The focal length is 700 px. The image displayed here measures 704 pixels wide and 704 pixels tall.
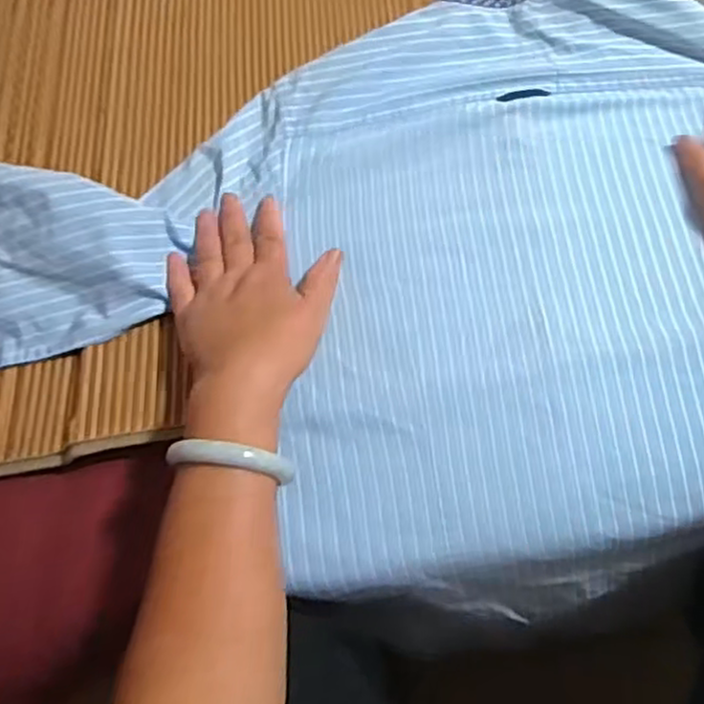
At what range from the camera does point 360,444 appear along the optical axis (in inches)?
19.08

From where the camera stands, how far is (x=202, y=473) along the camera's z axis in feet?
1.423

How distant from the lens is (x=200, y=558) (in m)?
0.413

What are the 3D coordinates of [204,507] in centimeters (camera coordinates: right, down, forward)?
(-7.5, 8.5, 42.4)

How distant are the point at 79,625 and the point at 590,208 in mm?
456

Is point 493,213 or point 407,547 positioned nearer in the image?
point 407,547

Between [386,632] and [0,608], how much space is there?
272 millimetres

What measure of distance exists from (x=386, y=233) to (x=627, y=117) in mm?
223

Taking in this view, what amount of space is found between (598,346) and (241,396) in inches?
9.31

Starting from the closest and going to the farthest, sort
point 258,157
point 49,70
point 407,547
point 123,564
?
point 407,547 → point 123,564 → point 258,157 → point 49,70

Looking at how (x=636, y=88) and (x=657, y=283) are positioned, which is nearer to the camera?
(x=657, y=283)

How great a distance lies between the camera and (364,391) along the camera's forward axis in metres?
0.491

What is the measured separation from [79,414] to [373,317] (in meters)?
0.207

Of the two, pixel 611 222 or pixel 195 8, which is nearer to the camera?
pixel 611 222

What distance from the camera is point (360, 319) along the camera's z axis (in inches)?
20.29

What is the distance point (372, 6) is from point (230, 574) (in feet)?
1.682

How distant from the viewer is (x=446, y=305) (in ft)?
1.647

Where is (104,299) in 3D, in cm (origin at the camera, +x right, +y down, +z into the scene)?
(-16.7, -4.0, 55.4)

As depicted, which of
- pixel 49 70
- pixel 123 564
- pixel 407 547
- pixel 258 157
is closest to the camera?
pixel 407 547

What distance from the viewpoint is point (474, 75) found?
1.844 feet

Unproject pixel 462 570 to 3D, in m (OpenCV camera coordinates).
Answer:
(0.079, 0.145, 0.468)

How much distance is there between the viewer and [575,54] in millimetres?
546

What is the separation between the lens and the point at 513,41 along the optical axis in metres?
0.560
